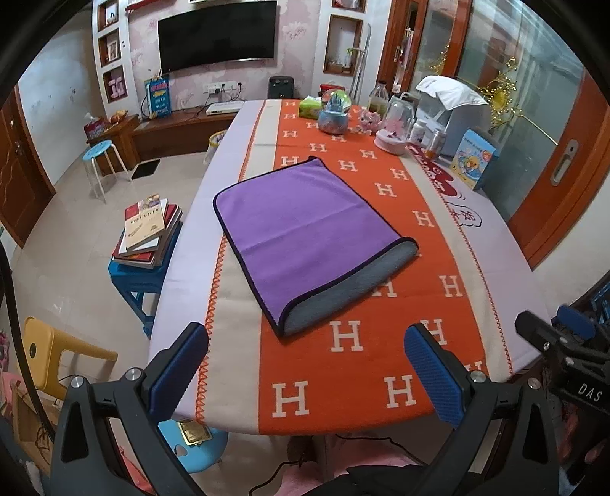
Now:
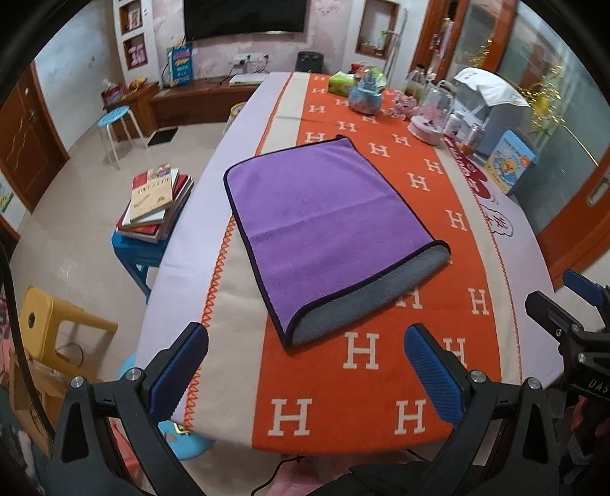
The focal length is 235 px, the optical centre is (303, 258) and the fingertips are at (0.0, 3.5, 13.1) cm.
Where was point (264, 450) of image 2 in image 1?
[269, 435]
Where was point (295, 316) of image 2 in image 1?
[284, 310]
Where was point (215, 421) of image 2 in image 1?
[222, 410]
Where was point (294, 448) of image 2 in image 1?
[296, 428]
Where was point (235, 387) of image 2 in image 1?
[237, 378]
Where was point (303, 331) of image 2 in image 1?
[292, 323]
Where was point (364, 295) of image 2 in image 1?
[342, 288]
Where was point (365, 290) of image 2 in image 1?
[342, 285]
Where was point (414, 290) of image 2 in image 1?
[388, 282]
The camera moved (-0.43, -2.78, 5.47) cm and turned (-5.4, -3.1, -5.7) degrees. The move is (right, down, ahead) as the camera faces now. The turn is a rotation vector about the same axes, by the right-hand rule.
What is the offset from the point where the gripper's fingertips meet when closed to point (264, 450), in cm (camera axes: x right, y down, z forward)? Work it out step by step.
Same point in image 1: (269, 435)
Lens distortion: too large to triangulate
Depth by eye ≈ 19.9 cm
Right of the camera ≈ -4.4 cm
Down from the camera ≈ 22.0 cm
Offset = (right, down, depth) - fingertips = (-4.4, 22.0, 19.9) - (0.0, 3.5, 13.1) = (-4.4, 18.5, 6.8) cm
Between the fingers? no
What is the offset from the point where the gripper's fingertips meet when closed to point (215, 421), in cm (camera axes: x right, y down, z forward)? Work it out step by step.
Same point in image 1: (222, 410)
Lens distortion: too large to triangulate
Depth by eye ≈ 20.7 cm
Right of the camera ≈ -10.1 cm
Down from the camera ≈ 18.6 cm
Offset = (right, down, depth) - fingertips = (-10.1, 18.6, 20.7) - (0.0, 3.5, 13.1) = (-10.1, 15.1, 7.6) cm
Between the fingers? no
